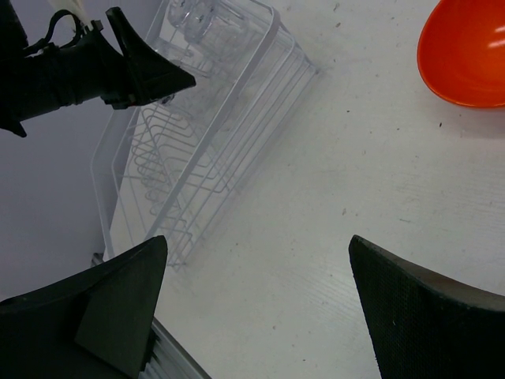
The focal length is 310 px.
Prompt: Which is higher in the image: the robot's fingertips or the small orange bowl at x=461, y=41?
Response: the small orange bowl at x=461, y=41

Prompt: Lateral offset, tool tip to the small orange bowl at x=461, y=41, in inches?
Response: 6.3 in to the right

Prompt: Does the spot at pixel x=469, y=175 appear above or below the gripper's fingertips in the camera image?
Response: above

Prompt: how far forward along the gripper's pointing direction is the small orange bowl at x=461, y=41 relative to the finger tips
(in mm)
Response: 164 mm

